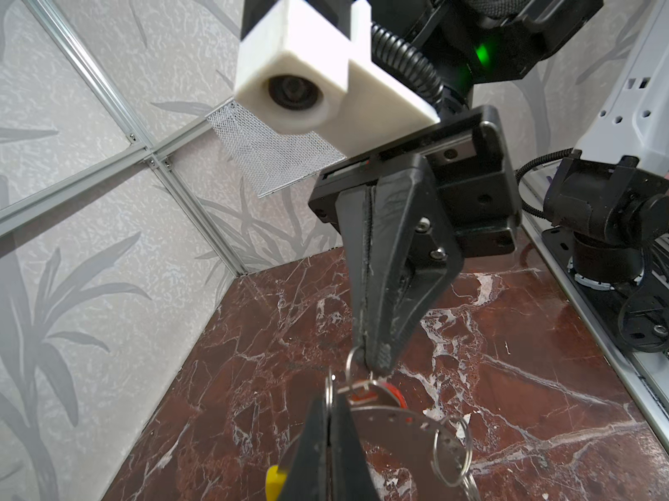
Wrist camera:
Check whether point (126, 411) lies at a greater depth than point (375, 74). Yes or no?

Yes.

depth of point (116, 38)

About 58.2cm.

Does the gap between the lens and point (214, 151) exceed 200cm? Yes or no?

No.

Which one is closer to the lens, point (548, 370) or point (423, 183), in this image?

Point (423, 183).

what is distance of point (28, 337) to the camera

About 44.3cm.

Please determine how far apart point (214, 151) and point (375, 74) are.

About 68.5cm.

